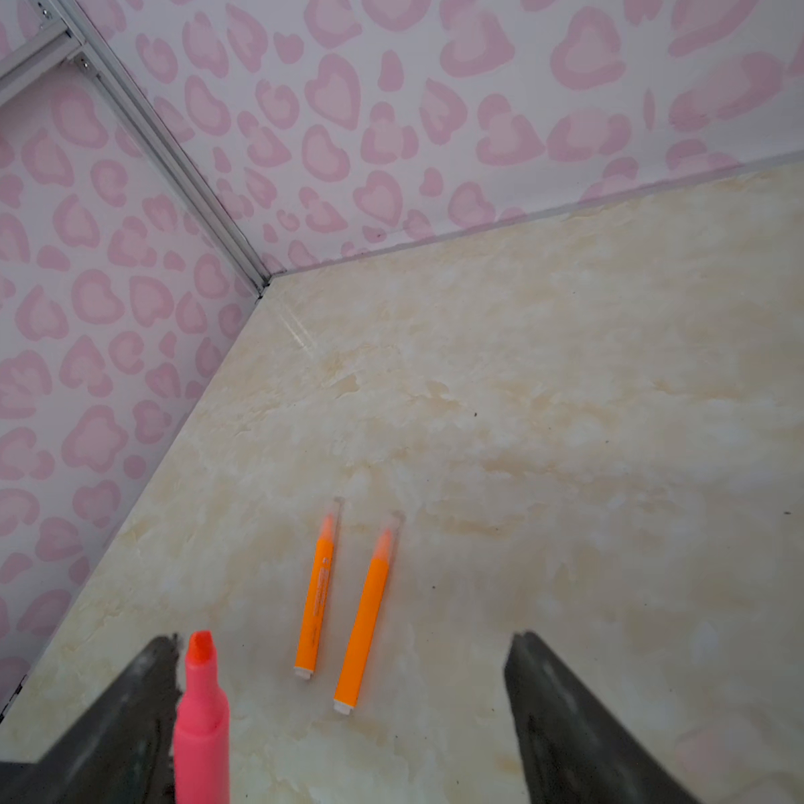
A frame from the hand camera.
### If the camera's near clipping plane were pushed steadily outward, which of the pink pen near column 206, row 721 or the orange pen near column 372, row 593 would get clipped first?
The pink pen

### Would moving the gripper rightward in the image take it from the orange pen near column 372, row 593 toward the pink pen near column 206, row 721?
No

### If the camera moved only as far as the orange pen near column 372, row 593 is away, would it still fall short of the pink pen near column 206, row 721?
No

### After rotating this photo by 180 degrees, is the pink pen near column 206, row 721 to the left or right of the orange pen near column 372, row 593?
Right

